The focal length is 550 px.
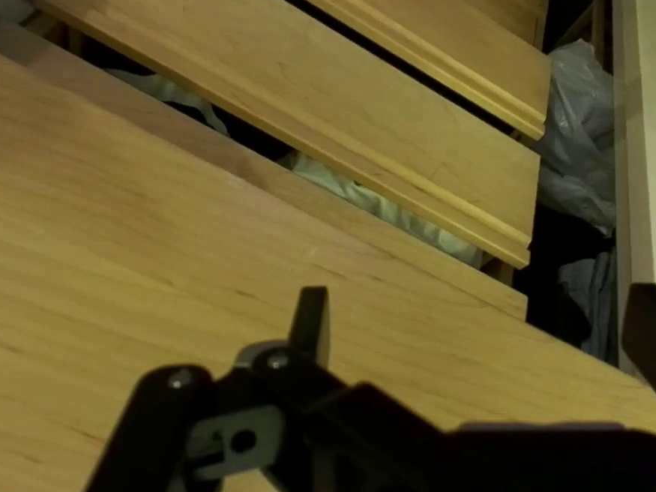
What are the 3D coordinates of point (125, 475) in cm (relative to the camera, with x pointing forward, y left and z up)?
(8.6, 3.0, -3.5)

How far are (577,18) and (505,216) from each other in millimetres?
836

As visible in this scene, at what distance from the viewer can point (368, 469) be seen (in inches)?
3.29

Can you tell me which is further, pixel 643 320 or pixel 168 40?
pixel 168 40

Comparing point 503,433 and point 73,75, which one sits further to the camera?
point 73,75

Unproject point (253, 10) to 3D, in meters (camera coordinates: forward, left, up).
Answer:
(0.676, 0.089, 0.283)

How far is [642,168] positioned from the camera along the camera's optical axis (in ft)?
2.352

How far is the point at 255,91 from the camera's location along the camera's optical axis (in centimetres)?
61.9

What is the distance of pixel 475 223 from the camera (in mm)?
658

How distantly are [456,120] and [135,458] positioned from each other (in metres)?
0.707

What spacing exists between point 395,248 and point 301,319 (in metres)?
0.460

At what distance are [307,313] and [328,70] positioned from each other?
589 millimetres

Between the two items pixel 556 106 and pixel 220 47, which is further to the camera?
pixel 556 106

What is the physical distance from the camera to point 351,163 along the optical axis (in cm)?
62.7

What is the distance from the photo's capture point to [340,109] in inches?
25.89

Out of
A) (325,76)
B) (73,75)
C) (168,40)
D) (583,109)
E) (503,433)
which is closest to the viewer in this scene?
(503,433)

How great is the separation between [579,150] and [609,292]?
0.267 meters

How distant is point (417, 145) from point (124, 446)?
62.6 cm

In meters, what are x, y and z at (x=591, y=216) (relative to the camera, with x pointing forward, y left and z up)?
(1.000, -0.497, 0.056)

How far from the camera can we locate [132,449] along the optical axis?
0.299 feet

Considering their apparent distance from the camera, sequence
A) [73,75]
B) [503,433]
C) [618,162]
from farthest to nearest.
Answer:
[618,162], [73,75], [503,433]

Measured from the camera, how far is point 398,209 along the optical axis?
65.0 cm

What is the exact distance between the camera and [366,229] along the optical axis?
0.585 metres
